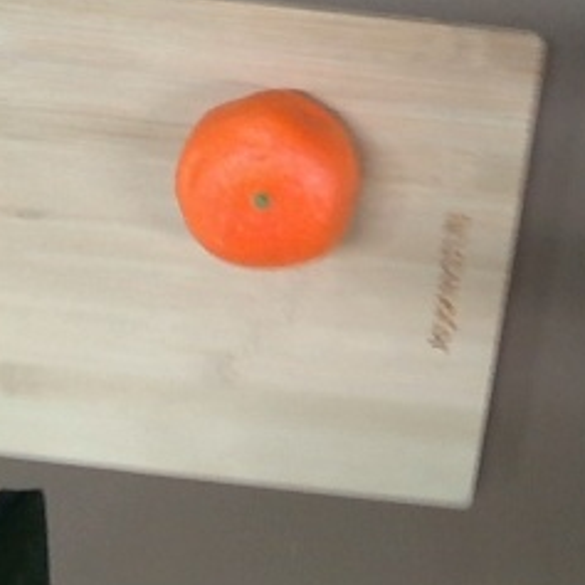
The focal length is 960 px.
> Compute the depth of the orange at [270, 164] in camera coordinates.
[a] 37.4 centimetres [b] 22.3 centimetres [c] 7.9 centimetres [d] 13.3 centimetres
[a]
> How much is the width of the orange at [270, 164]?
[a] 7.4 centimetres [b] 4.9 centimetres
[a]
